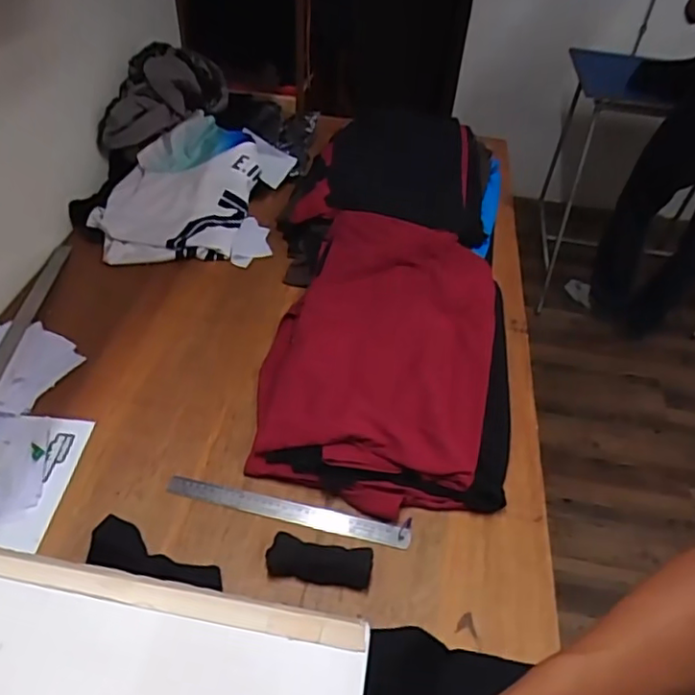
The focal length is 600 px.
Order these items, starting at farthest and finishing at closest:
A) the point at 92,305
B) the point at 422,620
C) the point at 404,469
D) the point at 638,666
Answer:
1. the point at 92,305
2. the point at 404,469
3. the point at 422,620
4. the point at 638,666

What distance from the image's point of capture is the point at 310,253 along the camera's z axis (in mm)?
1135

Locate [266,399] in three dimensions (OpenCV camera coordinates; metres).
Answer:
(-0.123, 0.080, 0.921)

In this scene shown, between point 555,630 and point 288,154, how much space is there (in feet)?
3.637

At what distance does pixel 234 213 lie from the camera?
1254 millimetres

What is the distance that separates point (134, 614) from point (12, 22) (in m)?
1.099

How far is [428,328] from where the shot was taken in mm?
1005

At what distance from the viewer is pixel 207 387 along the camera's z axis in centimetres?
93.3

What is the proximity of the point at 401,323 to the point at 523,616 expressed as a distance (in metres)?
0.470

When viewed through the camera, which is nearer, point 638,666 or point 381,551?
point 638,666

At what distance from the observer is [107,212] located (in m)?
1.173

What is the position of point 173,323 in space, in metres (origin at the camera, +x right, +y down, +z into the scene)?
(-0.291, -0.039, 1.010)

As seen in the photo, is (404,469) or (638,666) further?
(404,469)

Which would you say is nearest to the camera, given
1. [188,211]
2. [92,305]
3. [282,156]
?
[92,305]

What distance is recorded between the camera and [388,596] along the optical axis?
0.730 metres

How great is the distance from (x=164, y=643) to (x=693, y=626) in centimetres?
39.9

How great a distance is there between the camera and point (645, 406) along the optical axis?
6.809ft

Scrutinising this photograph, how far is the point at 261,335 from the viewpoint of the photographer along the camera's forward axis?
3.412ft

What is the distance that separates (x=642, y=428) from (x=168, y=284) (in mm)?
1640

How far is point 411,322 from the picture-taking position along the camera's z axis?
1.009 meters

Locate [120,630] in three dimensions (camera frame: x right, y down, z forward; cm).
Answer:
(-19.3, 24.0, 51.4)

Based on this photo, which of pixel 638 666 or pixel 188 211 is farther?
pixel 188 211

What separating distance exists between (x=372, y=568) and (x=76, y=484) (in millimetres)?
408
